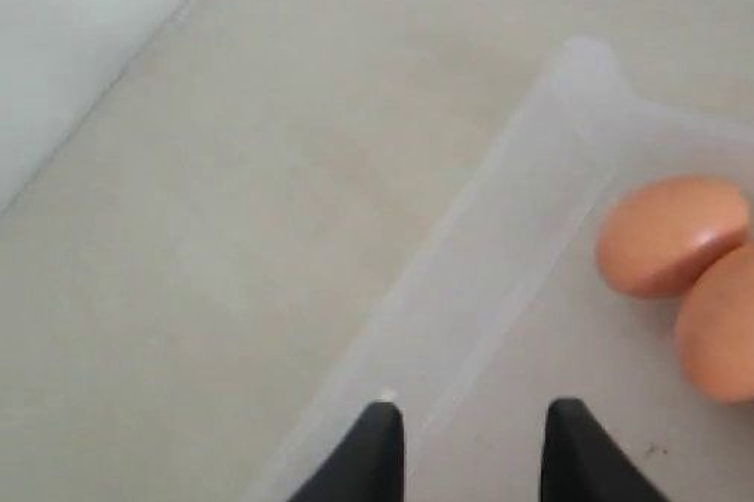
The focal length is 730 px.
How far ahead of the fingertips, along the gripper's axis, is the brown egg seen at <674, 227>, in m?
0.146 m forward.
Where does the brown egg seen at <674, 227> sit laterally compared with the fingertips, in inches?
Maybe 2.9 in to the right.
